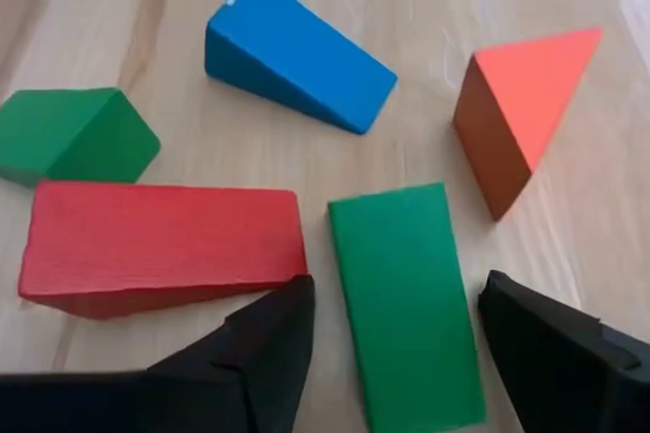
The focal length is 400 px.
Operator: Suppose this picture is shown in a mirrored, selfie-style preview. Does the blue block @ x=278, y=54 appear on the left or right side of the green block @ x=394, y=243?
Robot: Right.
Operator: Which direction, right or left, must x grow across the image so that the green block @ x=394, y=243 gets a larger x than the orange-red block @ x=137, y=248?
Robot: Right.
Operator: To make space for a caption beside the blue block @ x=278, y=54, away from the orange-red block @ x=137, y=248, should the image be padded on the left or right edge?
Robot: Right.
